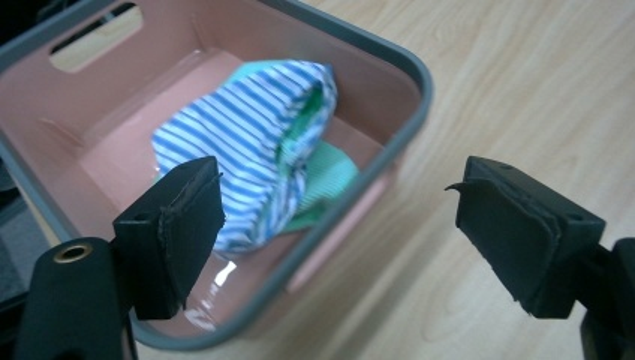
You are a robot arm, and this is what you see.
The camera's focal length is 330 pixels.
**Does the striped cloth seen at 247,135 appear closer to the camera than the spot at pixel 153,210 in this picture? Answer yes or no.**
No.

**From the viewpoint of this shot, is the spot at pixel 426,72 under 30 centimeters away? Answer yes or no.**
Yes.

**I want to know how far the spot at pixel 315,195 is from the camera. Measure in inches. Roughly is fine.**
Approximately 9 inches.

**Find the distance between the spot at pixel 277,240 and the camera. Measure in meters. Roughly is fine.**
Approximately 0.23 meters.

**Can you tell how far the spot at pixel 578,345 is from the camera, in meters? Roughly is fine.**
Approximately 0.19 meters.

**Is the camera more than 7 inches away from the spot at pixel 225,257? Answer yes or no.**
Yes.

